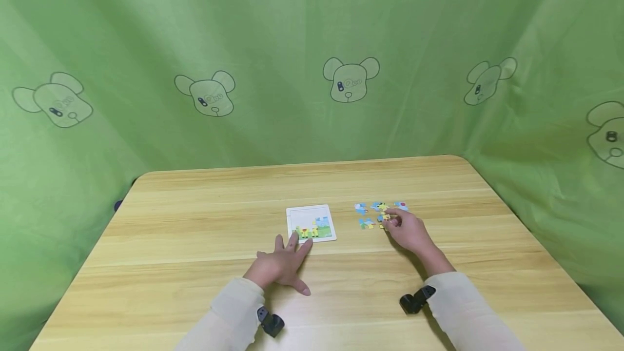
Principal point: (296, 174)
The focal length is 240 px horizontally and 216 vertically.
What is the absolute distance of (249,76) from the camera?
50.2cm

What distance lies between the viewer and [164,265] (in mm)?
511

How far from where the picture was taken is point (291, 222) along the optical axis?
579 millimetres

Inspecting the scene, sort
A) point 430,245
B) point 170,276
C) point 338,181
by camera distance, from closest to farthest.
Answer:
1. point 430,245
2. point 170,276
3. point 338,181

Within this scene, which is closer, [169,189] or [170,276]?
[170,276]

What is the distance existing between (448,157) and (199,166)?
2.514ft

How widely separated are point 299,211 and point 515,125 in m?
0.552

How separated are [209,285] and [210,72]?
486 mm

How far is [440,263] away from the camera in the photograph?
0.409 m

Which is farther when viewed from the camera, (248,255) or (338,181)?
(338,181)

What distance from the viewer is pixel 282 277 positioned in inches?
15.95

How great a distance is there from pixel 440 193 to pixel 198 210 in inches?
25.07

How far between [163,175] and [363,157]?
612 millimetres

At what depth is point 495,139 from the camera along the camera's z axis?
60.7 cm

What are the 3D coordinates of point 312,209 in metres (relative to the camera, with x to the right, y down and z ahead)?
(0.040, 0.101, 0.604)

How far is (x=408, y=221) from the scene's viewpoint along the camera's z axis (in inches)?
19.11

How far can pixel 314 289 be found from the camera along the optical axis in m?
0.463

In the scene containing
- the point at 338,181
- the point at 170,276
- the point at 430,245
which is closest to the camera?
the point at 430,245

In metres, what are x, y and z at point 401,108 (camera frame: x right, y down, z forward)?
(0.270, -0.188, 0.609)

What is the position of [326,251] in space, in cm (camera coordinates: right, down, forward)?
(6.5, 18.9, 51.9)

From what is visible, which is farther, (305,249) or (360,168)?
(360,168)

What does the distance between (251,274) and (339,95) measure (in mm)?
462

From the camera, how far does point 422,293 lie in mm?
402
